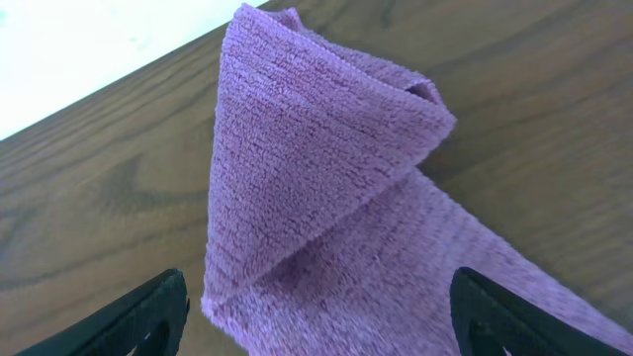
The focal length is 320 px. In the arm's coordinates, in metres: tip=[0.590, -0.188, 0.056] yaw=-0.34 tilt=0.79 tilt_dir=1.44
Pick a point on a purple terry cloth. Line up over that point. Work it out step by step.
Purple terry cloth: at (343, 240)
Where the gripper would land: (334, 293)
Gap right in the image ≈ 0.005 m
Gap up in the image ≈ 0.023 m
Image right, in the arm's axes = (cos(yaw), sin(yaw)) = (cos(-0.34), sin(-0.34)) = (0.943, -0.333)
Image up, in the arm's axes = (-sin(yaw), cos(yaw)) = (0.333, 0.943)
Move = gap right * image right + gap up * image up = 0.005 * (0.943, -0.333) + 0.023 * (0.333, 0.943) = (0.012, 0.020) m
Target = tip + move = (0.590, -0.188) + (0.012, 0.020) = (0.602, -0.168) m
Length of the move = sqrt(0.012^2 + 0.020^2) = 0.023 m
Already lined up (within 0.02 m)? 0.023 >= 0.02, so no
